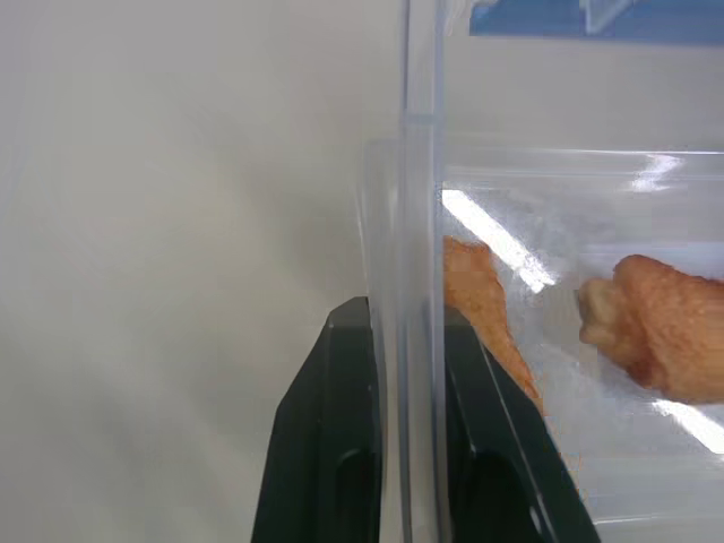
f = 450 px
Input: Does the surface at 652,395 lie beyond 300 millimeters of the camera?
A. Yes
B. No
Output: B.
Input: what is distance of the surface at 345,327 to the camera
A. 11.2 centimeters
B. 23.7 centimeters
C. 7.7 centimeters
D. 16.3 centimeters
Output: C.
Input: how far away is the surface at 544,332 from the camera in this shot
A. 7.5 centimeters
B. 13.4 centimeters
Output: B.
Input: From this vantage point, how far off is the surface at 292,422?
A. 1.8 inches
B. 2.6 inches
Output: B.
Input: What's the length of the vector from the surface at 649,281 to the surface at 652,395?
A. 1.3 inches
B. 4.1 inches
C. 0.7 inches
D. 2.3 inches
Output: A.
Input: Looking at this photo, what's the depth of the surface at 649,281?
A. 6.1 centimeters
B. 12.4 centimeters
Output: B.
